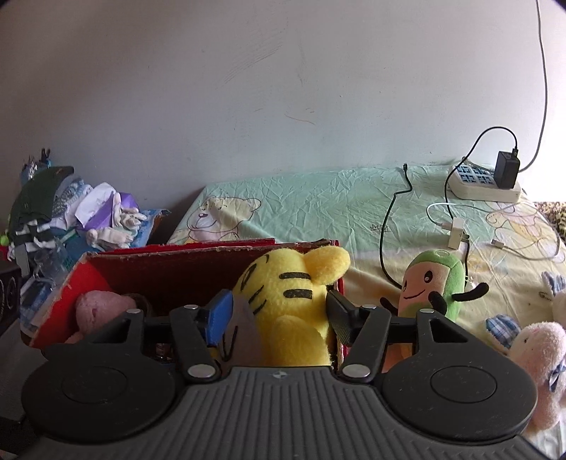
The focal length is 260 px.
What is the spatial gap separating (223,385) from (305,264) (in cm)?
10.5

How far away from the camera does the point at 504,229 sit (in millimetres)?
344

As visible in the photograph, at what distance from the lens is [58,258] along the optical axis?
434 mm

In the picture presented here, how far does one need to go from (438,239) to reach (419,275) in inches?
6.42

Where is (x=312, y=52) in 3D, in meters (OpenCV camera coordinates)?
(0.062, -0.356, 0.442)

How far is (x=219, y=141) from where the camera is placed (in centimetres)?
58.6

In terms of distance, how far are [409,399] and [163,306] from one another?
30.9 centimetres

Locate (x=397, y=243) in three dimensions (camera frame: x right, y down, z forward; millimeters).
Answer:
(178, 20, 380)

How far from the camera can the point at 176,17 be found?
1.300 ft

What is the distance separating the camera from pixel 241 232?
460 mm

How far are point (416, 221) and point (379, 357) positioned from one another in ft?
1.33

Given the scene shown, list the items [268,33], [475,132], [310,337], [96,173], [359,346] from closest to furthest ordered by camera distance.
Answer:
1. [359,346]
2. [310,337]
3. [268,33]
4. [475,132]
5. [96,173]

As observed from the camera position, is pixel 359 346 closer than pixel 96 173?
Yes

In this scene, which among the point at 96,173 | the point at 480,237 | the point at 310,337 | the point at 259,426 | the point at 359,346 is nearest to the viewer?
the point at 259,426

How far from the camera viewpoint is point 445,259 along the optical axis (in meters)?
0.24

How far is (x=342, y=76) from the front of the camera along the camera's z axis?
46.6cm

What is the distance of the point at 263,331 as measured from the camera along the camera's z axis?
0.407ft

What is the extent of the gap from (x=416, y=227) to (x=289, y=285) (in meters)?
0.34

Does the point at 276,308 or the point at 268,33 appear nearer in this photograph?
the point at 276,308

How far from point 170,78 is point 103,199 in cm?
34.0

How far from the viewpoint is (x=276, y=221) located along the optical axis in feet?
1.57

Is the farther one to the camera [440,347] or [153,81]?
[153,81]

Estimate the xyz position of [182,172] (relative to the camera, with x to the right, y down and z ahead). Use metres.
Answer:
(-0.257, -0.151, 0.646)
